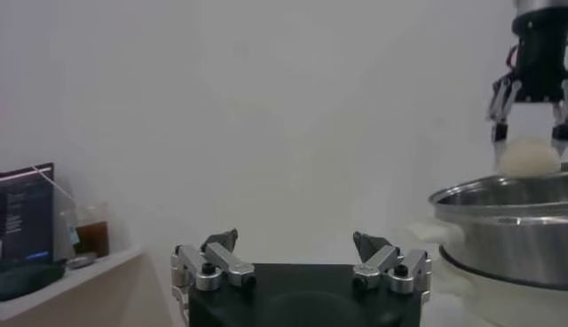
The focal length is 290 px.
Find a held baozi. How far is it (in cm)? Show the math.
Position in the image: (529, 155)
Edges: (527, 139), (530, 176)
Size in pixels = sqrt((530 - 527)^2 + (176 - 139)^2) = 37 px
Real size: about 5.0 cm
Depth = focal length * real size / size in pixels = 290 * 5.0 / 37 = 39.2 cm
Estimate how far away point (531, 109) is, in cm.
66.5
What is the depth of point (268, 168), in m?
0.696
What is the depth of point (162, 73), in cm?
70.7
